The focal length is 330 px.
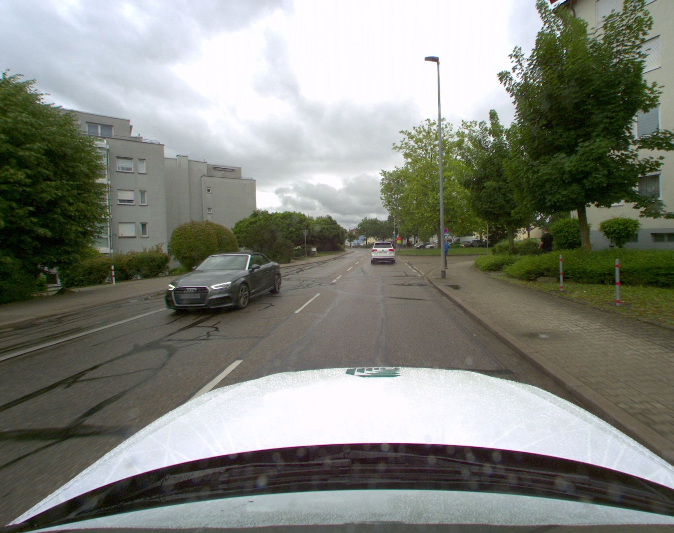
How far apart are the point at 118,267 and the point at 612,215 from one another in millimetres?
27084

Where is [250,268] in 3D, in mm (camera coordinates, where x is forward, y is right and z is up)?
(9422, -2328, -41)

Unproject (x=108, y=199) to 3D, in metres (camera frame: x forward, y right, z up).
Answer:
(13.98, -9.03, 2.68)

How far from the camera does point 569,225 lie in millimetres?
13290

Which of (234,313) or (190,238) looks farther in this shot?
(190,238)

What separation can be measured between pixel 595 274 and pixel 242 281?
9538 mm

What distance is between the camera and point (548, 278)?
9555 mm

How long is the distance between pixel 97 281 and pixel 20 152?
1230 centimetres

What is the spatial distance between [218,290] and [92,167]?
28.1 ft

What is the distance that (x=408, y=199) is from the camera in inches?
1755

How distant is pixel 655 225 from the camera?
12.8m

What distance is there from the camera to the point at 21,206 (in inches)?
430

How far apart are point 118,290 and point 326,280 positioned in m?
8.16

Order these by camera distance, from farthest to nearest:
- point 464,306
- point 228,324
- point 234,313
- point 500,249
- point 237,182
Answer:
point 237,182, point 500,249, point 234,313, point 464,306, point 228,324

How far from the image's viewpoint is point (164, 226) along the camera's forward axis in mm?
31038

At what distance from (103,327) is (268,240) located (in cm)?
2166

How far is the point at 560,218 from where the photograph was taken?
46.2ft

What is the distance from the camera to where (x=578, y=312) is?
588 centimetres

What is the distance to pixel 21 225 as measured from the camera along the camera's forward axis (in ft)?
36.1

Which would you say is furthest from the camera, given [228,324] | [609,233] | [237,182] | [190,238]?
[237,182]

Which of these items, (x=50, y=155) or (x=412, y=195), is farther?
(x=412, y=195)

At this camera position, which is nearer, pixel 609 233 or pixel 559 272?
pixel 559 272

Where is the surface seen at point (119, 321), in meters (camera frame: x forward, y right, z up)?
(7.88, -4.71, -1.16)
